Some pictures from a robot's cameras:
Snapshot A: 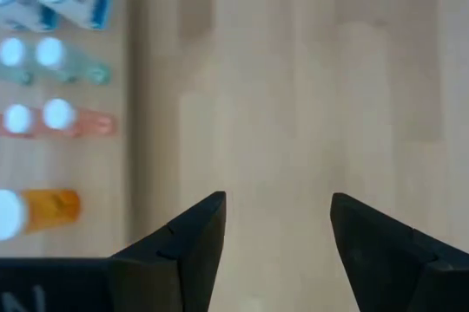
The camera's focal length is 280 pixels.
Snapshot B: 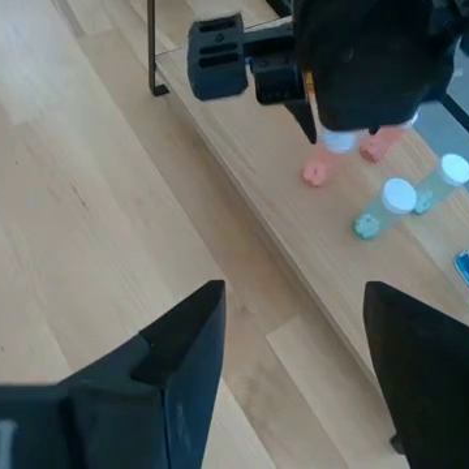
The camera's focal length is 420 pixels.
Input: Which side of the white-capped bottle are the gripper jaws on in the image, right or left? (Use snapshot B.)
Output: left
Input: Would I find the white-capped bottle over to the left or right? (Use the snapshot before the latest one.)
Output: left
